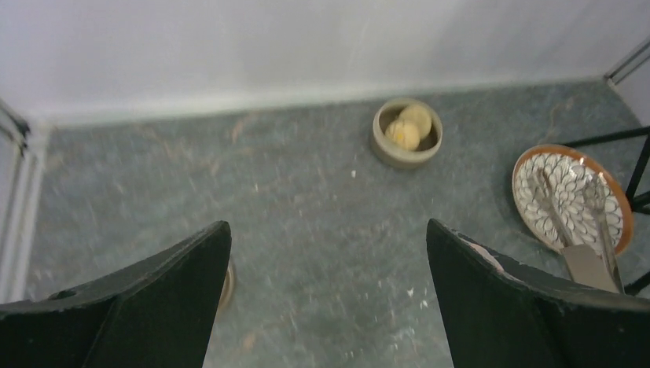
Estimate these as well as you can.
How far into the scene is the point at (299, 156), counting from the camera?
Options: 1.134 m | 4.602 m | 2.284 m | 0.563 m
0.563 m
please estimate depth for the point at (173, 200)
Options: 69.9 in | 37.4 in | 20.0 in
20.0 in
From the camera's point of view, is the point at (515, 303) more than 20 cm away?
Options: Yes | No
No
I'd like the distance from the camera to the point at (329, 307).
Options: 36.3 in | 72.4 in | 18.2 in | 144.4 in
18.2 in
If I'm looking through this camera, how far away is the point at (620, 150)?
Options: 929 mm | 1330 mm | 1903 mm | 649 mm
649 mm
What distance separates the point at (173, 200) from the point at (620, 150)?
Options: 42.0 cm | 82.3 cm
82.3 cm
